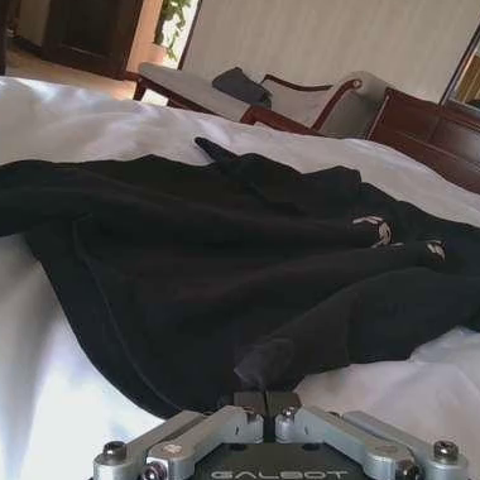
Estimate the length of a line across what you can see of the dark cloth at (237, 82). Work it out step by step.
Physical size ≈ 46.4 cm
Endpoints: (219, 74), (270, 97)
Size in pixels = √((270 - 219)² + (97 - 74)²) = 56 px
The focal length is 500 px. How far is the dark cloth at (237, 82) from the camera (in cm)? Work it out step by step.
Depth = focal length × physical size / size in pixels = 500 × 46.4 / 56 = 414.3 cm
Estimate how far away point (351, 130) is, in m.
3.44
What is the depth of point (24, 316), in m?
0.28
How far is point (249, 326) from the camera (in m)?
0.33
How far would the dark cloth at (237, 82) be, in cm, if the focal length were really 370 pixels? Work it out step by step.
Depth = focal length × physical size / size in pixels = 370 × 46.4 / 56 = 306.6 cm
